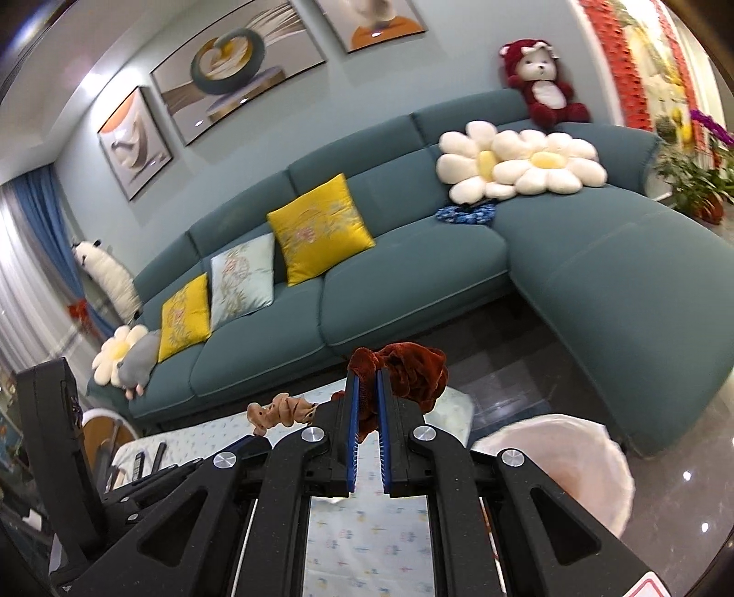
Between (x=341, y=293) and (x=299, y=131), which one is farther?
(x=299, y=131)

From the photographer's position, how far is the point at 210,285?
1443 mm

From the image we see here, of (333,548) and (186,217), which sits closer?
(333,548)

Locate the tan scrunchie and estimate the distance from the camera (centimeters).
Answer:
(282, 411), 18.0 centimeters

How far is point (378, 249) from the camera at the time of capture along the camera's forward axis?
113.3 cm

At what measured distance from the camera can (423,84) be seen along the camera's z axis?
1.195 m

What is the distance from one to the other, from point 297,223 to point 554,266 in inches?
41.31

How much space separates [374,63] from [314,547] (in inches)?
74.65

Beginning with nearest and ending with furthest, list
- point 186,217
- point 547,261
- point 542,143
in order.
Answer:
point 547,261, point 542,143, point 186,217

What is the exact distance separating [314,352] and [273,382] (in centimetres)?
23.1

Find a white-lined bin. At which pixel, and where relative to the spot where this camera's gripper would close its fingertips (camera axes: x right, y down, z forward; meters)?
(564, 464), offset (0.322, 0.221, 0.206)

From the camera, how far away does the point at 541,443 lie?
0.346 meters

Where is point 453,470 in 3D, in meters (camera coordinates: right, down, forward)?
(0.021, 0.041, 0.061)

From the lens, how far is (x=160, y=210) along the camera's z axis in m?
1.411

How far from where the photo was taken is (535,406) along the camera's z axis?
76.4cm

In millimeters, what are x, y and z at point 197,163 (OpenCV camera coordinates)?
(-1021, -866, 1309)

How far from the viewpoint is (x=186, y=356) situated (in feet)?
3.995

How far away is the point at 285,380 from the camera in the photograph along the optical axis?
1.044 metres

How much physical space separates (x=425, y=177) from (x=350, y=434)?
4.549 ft
